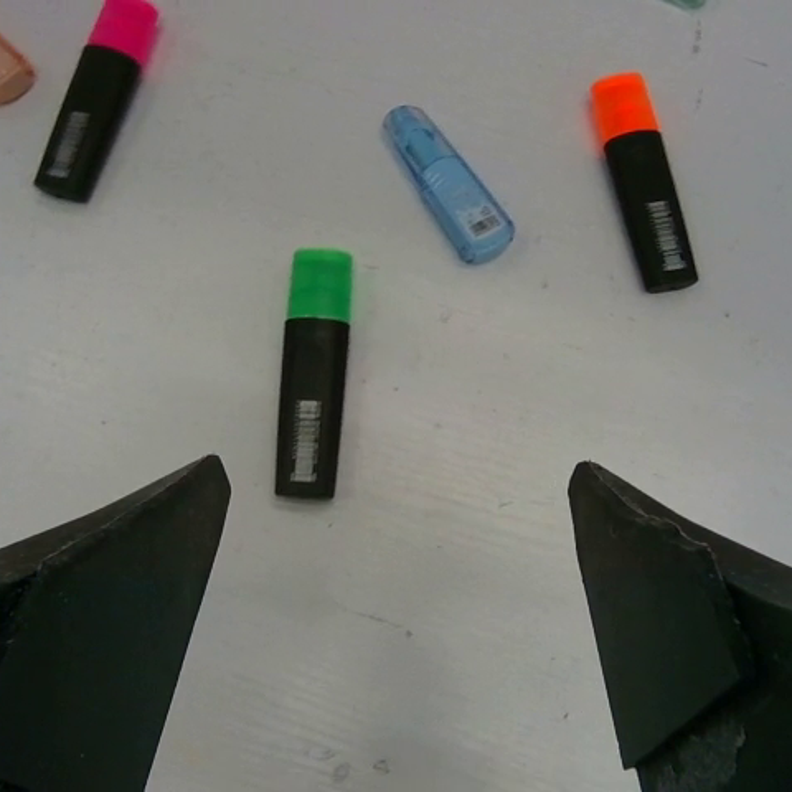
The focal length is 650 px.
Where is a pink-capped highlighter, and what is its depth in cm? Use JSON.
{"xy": [94, 99], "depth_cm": 29.2}
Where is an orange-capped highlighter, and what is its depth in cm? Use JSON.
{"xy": [644, 182], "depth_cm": 28.6}
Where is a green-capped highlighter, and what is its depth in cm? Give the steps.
Location: (309, 372)
Opposite edges: (304, 499), (323, 249)
Apparent size = sqrt((323 - 304)**2 + (499 - 249)**2) = 251 px
Physical size ~ 10.5 cm
Distance from the camera = focal length * physical size / apparent size = 650 * 10.5 / 251 = 27.2 cm
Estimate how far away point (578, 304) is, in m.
0.286
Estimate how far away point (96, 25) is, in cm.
30.2
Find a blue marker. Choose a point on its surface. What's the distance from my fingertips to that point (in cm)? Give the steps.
Where the fingertips would meet: pixel (397, 478), depth ~ 14.9 cm
Blue marker: pixel (449, 182), depth ~ 28.5 cm
Forward = object depth - fingertip depth = 28.5 - 14.9 = 13.6 cm
Right of the fingertips ~ 1.7 cm
Down from the fingertips ~ -11.5 cm
Distance = sqrt(forward**2 + right**2 + down**2) = sqrt(13.6**2 + 1.7**2 + (-11.5)**2) = 17.9 cm
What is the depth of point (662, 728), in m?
0.096
